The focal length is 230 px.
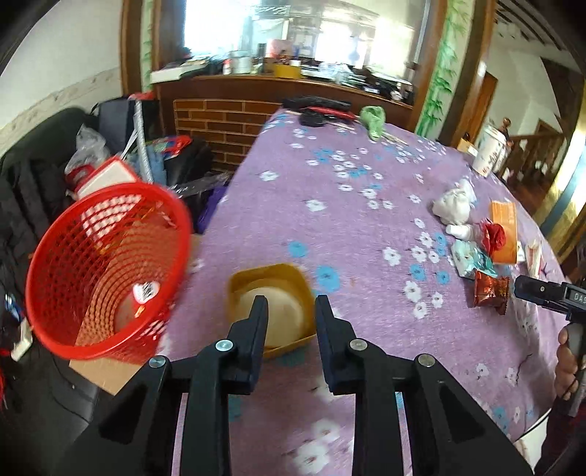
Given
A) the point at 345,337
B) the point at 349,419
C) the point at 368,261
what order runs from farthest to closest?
the point at 368,261, the point at 349,419, the point at 345,337

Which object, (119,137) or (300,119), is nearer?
(300,119)

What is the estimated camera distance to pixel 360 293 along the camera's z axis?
8.04 inches

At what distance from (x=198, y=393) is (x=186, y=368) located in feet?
0.054

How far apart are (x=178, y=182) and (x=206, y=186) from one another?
0.485 feet

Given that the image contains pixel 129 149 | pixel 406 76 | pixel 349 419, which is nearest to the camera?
pixel 349 419

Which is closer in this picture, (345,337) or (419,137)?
(345,337)

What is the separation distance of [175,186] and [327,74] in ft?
2.384

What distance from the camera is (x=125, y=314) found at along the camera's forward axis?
271 mm

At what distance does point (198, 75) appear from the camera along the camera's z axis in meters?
0.723

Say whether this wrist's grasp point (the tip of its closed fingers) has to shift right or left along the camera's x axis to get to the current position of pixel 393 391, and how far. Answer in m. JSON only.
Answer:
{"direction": "right", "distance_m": 0.031}

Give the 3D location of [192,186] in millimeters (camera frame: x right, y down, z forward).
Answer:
(-347, -200, 721)

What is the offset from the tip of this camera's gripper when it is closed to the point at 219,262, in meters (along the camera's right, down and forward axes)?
(-0.068, -0.017, 0.075)

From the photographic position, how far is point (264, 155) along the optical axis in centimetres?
36.0

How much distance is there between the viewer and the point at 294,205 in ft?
0.915

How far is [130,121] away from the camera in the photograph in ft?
2.216

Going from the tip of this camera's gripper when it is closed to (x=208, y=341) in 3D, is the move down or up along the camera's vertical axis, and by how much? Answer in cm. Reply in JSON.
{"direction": "down", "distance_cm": 4.1}

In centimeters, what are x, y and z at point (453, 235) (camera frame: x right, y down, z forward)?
(25.2, -1.2, 28.6)

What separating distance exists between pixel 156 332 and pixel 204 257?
88mm

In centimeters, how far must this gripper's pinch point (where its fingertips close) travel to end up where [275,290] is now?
4.3

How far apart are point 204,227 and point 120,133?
1.969 ft

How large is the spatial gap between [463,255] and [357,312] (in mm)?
183

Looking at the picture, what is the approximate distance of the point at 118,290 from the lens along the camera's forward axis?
0.279 metres

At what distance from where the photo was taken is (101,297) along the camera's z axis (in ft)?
0.822

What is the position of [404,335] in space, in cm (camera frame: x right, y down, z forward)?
(10.5, 8.5, 17.8)

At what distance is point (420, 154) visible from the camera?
52.4 cm

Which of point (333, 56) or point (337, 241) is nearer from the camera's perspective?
point (337, 241)
